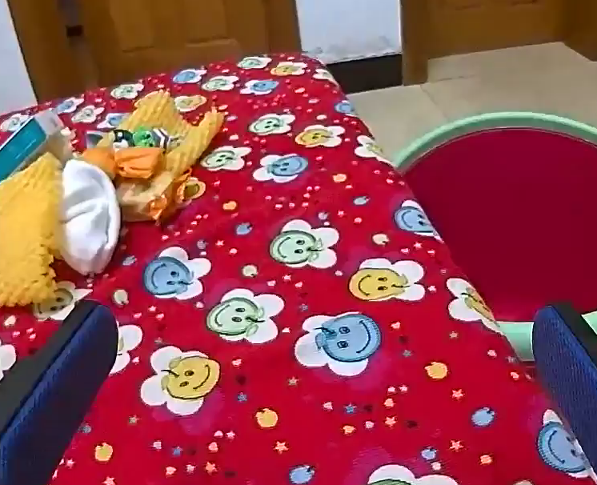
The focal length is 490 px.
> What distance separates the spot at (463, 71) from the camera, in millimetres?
1745 millimetres
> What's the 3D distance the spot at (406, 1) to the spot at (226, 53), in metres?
0.704 metres
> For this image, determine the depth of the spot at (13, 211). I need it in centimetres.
25.9 centimetres
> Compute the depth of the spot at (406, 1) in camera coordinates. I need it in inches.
59.2 inches
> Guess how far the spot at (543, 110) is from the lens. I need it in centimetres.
145.6 centimetres
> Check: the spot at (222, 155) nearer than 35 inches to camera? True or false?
true
